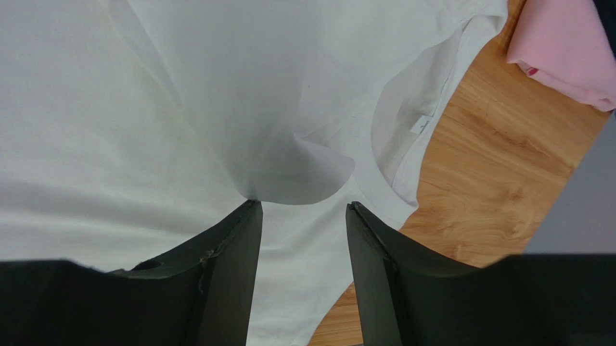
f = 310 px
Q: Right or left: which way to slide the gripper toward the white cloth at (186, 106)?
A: Hmm, left.
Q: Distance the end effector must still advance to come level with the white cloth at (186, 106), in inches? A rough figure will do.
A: 2 in more.
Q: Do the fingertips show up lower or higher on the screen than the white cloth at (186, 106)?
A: The fingertips are lower in the photo.
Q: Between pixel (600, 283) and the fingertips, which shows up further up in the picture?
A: In the picture, the fingertips appear further up.
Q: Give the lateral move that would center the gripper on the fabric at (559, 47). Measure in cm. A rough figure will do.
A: Best guess: 19 cm to the right.
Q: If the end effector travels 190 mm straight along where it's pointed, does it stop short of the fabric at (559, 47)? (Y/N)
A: N
